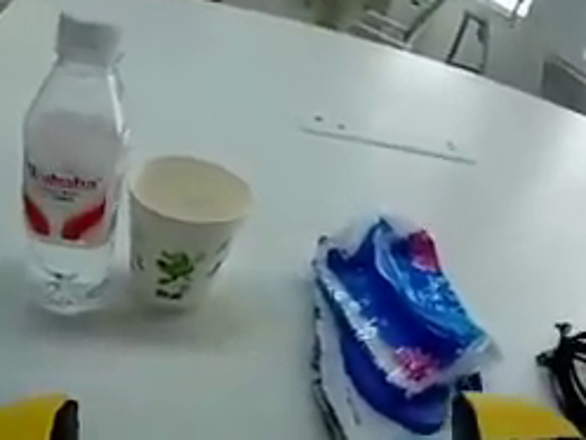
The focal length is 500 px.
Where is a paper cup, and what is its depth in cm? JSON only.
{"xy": [191, 203], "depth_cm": 30.2}
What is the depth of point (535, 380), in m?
0.34
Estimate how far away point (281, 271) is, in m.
0.38
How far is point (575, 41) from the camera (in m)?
2.63
